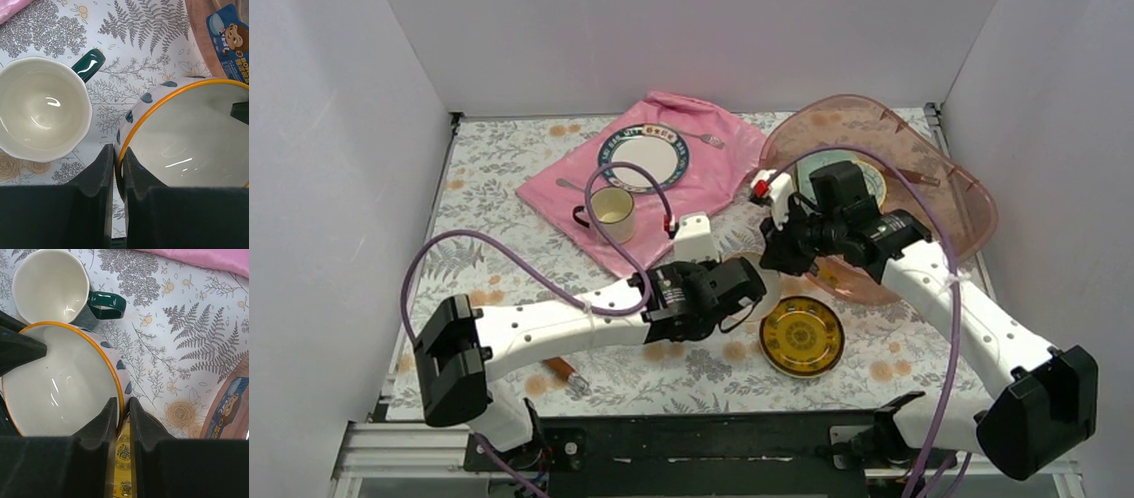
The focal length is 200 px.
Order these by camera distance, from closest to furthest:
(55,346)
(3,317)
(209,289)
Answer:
(3,317) → (55,346) → (209,289)

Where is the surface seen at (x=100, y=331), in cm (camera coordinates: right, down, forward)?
(-3.7, -6.6, 32.0)

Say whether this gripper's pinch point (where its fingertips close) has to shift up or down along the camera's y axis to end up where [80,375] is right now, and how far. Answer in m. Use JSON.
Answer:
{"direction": "up", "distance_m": 0.019}

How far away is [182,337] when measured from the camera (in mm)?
309

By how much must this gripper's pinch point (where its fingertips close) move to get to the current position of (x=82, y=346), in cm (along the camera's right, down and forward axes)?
(-3.4, -4.3, 1.8)

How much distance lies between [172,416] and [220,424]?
95mm

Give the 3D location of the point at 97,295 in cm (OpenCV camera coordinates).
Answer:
(-2.8, -8.3, 21.8)

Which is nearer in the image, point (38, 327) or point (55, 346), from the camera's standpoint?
point (38, 327)

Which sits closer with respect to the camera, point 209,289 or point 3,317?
point 3,317

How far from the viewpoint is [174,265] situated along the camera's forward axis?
309mm

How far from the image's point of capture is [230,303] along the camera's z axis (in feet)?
0.991

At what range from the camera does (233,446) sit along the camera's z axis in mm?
33

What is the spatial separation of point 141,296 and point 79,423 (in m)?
0.219

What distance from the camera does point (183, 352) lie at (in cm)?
30.9

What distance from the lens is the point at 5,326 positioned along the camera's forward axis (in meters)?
0.145

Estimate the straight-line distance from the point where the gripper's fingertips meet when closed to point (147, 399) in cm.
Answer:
17.1

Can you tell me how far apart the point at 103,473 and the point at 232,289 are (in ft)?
1.094

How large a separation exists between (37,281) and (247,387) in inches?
9.89

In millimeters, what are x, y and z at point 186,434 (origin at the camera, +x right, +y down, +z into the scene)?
(96, 94, 310)

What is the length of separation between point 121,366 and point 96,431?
6.6 cm

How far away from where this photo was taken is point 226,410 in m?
0.226

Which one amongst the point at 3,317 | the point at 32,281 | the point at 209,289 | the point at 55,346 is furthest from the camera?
the point at 209,289

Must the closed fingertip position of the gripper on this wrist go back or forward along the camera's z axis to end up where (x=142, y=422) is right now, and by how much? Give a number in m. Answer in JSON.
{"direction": "back", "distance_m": 0.055}

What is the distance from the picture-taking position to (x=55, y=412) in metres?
0.185

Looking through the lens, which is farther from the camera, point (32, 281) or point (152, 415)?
point (152, 415)

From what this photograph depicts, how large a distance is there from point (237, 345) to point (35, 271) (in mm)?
286

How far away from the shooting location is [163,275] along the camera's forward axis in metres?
0.310
